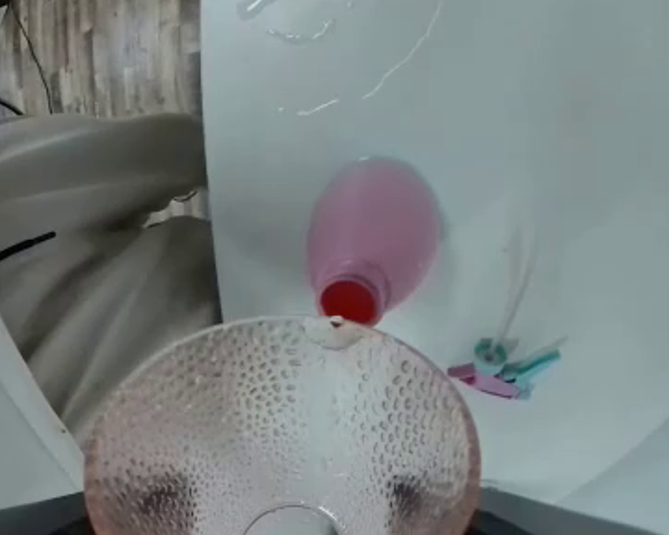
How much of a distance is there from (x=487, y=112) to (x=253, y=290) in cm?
26.7

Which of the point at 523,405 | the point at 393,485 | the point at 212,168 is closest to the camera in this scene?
the point at 393,485

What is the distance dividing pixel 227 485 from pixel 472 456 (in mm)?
87

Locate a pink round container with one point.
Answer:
[372, 233]

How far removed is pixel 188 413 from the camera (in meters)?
0.08

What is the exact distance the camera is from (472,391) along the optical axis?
292mm

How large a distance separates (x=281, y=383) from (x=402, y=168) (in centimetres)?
19.1

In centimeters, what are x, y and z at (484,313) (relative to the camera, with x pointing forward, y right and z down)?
(25.4, 14.2, 3.7)

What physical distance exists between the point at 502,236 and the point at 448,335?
0.350ft

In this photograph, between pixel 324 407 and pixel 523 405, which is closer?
pixel 324 407

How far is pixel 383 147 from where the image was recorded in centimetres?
22.1

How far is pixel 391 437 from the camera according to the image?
8.4 cm

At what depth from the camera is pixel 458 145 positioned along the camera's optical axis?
20.8cm

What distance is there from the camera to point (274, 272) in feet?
0.94

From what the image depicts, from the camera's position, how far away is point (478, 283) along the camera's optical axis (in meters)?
0.24

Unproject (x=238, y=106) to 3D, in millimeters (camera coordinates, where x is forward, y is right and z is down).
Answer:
(225, -75, -139)

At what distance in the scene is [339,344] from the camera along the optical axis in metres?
0.09

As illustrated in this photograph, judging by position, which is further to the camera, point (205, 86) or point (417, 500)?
point (205, 86)
